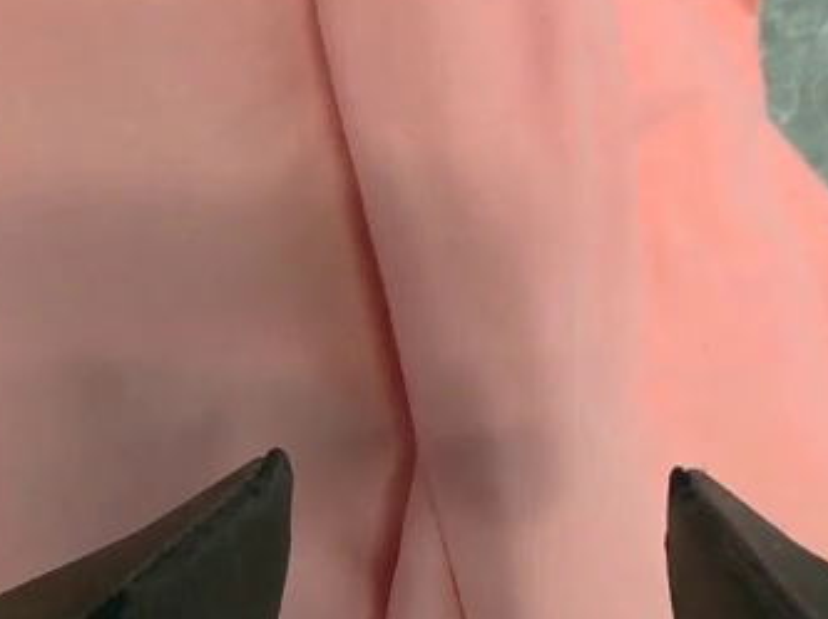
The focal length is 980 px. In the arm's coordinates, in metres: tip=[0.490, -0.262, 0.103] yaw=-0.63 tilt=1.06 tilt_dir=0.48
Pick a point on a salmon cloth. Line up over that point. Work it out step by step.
Salmon cloth: pixel (202, 115)
Going straight down, the gripper lands at: (263, 453)
Offset right in the image ≈ -0.016 m
Offset up in the image ≈ 0.071 m
Image right, in the arm's axes = (cos(yaw), sin(yaw)) = (cos(-0.63), sin(-0.63)) = (0.808, -0.589)
Image up, in the arm's axes = (-sin(yaw), cos(yaw)) = (0.589, 0.808)
Move = offset right × image right + offset up × image up = -0.016 × (0.808, -0.589) + 0.071 × (0.589, 0.808) = (0.029, 0.067) m
Target = tip + move = (0.490, -0.262) + (0.029, 0.067) = (0.519, -0.195) m
Distance to move = √(0.029² + 0.067²) = 0.073 m
Lined up already (within 0.02 m)? 0.073 ≥ 0.02, so no
